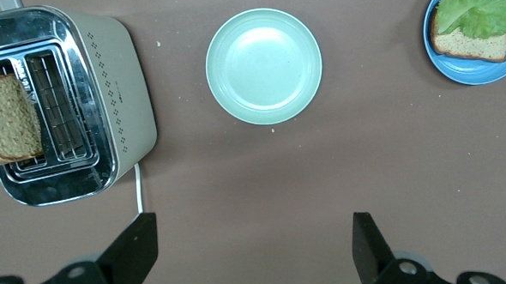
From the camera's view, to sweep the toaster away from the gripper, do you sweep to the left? Yes
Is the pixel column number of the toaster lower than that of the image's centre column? Yes
